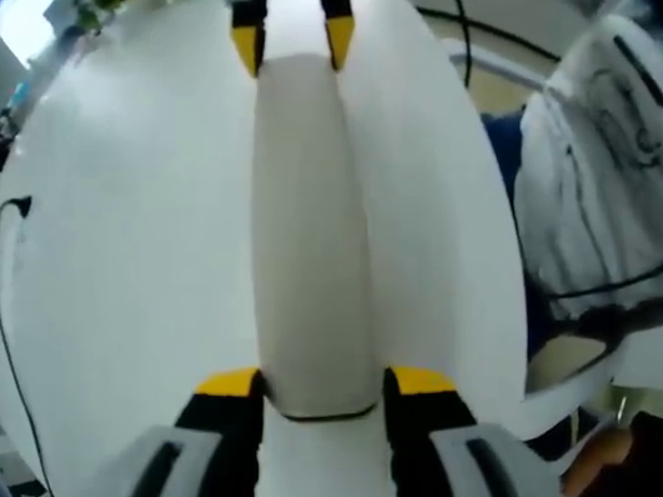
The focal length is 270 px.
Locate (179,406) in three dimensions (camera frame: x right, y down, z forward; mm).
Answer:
(-100, 103, 127)

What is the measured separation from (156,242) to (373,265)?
0.150 metres

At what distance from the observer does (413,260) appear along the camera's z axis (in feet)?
0.487

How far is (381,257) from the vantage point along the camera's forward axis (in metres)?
0.150

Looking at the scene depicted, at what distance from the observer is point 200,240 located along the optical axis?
156 millimetres

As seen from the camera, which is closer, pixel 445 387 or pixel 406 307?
pixel 445 387

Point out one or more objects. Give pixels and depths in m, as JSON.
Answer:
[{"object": "white counter", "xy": [131, 246], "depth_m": 0.157}]

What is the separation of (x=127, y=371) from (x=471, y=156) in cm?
30.2

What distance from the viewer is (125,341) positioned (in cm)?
13.8

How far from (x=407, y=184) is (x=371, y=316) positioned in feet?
0.312

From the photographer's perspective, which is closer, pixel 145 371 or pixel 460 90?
pixel 145 371

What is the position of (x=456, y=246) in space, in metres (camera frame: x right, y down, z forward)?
(0.078, -0.002, 0.150)

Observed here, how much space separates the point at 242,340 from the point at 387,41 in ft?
1.001

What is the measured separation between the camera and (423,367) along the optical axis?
132 millimetres

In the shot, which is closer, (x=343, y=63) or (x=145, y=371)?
(x=145, y=371)

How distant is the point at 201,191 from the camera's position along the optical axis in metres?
0.165

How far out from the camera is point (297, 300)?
105mm

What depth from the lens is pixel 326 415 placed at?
0.303 ft
